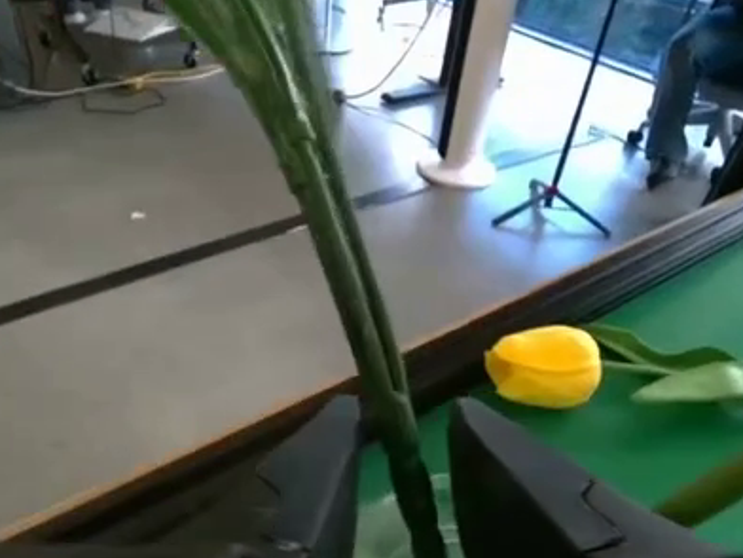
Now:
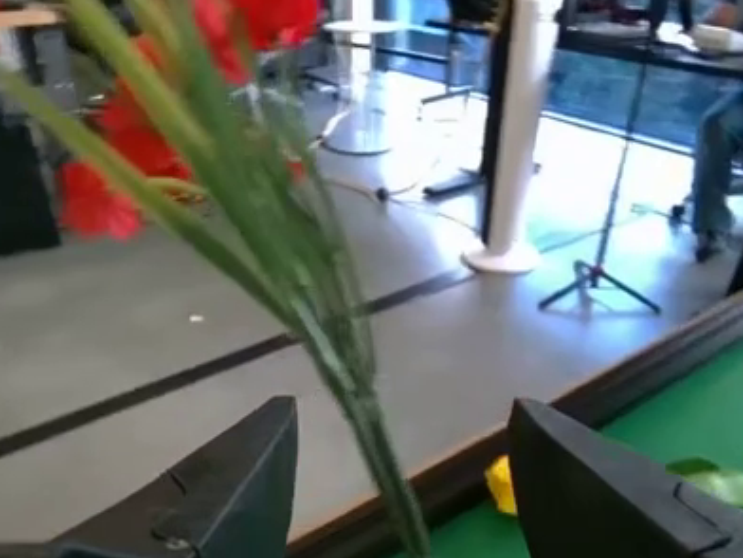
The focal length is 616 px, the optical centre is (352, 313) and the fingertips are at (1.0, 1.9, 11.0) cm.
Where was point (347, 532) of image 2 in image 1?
[313, 415]
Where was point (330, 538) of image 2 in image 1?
[303, 419]
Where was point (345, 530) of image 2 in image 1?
[314, 413]
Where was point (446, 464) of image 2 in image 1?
[419, 351]
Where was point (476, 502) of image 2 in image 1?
[465, 389]
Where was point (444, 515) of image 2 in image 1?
[429, 403]
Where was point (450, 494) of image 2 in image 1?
[428, 382]
